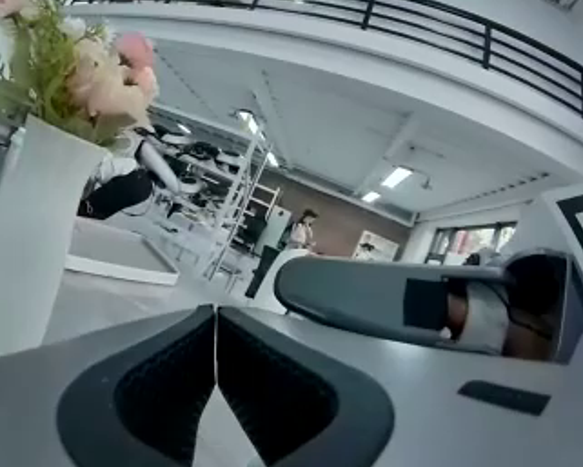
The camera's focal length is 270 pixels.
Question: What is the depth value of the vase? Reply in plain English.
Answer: Its depth is about 0.15 m.

